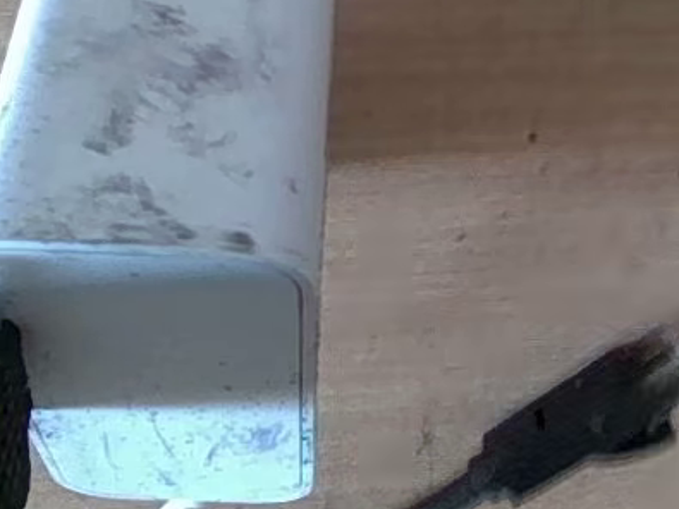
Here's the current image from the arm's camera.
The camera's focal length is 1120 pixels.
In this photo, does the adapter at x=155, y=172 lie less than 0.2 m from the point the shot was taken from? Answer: yes
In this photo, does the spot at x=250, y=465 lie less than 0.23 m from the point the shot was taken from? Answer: yes
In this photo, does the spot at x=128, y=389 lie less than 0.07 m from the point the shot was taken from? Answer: no
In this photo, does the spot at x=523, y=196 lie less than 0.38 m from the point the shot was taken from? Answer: yes
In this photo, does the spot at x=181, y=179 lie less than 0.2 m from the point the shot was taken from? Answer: yes
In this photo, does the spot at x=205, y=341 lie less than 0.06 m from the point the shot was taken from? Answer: no
